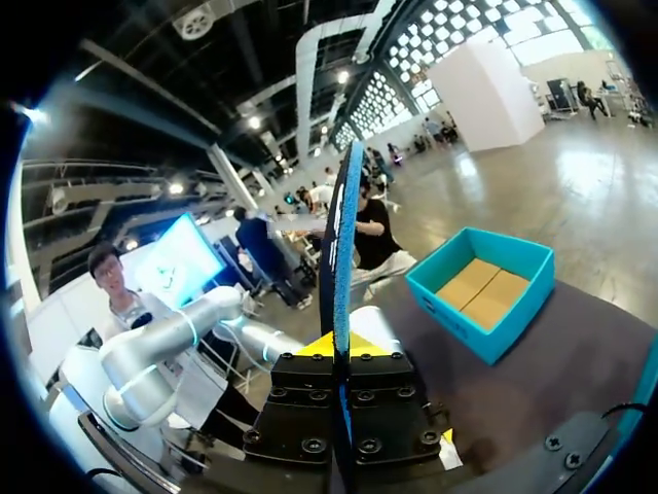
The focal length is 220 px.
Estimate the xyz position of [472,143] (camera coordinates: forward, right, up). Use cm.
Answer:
(470.6, 359.9, 305.7)

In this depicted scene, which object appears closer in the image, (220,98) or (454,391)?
(454,391)

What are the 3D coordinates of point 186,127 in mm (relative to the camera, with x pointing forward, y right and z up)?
(3692, -3967, 3181)

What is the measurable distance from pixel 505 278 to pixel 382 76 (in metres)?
7.81

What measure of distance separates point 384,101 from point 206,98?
18.383ft

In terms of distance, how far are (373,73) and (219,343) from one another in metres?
8.49

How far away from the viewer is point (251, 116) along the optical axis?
5.07 meters

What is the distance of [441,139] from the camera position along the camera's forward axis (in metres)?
6.06

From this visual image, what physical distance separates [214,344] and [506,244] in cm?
327.7

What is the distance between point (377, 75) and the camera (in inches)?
215.98

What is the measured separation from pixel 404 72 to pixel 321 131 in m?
3.59

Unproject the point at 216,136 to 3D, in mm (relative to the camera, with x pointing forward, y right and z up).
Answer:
(4827, -3692, 3387)

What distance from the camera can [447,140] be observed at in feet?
19.53

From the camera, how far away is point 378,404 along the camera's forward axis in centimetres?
6.3

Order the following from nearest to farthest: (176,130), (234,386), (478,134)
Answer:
(234,386), (176,130), (478,134)

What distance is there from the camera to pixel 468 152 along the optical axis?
17.112ft

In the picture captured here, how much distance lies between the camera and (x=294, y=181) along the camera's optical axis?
6.74 metres

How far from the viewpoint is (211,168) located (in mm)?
5562

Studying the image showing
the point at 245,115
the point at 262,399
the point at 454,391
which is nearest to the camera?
the point at 454,391

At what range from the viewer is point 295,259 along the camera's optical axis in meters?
3.39

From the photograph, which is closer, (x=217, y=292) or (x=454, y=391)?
(x=454, y=391)

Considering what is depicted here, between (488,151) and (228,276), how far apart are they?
7.34 m

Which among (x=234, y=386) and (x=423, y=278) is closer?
(x=423, y=278)
